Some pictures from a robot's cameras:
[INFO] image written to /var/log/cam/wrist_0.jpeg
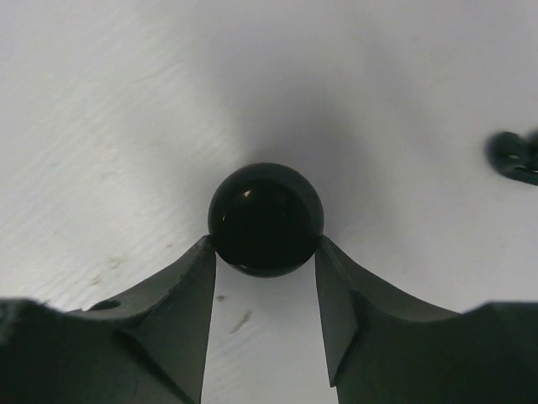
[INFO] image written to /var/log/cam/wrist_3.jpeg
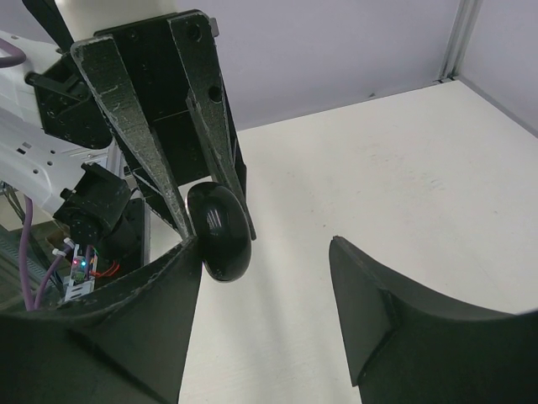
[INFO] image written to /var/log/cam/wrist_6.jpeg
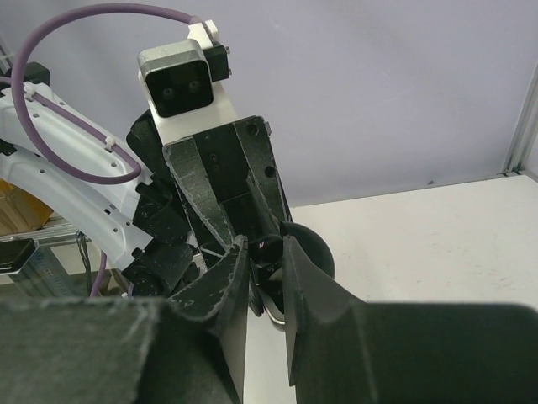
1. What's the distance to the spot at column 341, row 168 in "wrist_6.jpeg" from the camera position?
Roughly 76.5 cm.
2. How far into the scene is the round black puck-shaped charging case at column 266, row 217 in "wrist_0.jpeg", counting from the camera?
Approximately 13.1 cm.
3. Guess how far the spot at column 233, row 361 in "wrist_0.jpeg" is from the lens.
Around 16.7 cm.
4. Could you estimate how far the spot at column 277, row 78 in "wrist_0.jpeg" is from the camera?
The camera is 14.0 cm from the spot at column 277, row 78 in "wrist_0.jpeg".
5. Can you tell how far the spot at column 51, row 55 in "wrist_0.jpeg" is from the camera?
I'd say 13.8 cm.
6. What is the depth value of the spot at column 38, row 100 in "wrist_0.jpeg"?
I'd estimate 14.1 cm.
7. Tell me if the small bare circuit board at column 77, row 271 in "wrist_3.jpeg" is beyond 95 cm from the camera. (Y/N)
N
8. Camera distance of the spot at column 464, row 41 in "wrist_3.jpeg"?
About 72.3 cm.
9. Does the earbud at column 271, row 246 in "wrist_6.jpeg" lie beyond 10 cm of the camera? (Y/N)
Y
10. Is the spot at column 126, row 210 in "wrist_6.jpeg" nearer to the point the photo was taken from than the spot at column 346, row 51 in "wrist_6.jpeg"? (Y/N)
Y
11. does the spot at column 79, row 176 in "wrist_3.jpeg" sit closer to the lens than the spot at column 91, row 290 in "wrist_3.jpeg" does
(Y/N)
Y
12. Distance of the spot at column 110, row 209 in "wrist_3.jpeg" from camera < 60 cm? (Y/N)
Y
